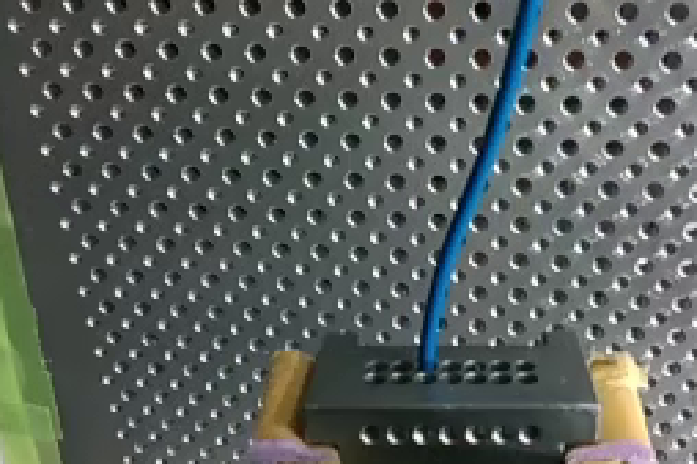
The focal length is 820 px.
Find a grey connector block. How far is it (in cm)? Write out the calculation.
Pixel: (489, 415)
Edge pixels: (305, 403), (596, 403)
Size in pixels = 596 − 305 = 291 px
Physical size ≈ 4.0 cm
Depth = focal length × physical size ÷ size in pixels = 820 × 4.0 ÷ 291 = 11.3 cm
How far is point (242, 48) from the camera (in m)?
0.367
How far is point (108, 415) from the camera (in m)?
0.486
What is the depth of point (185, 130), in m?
0.392
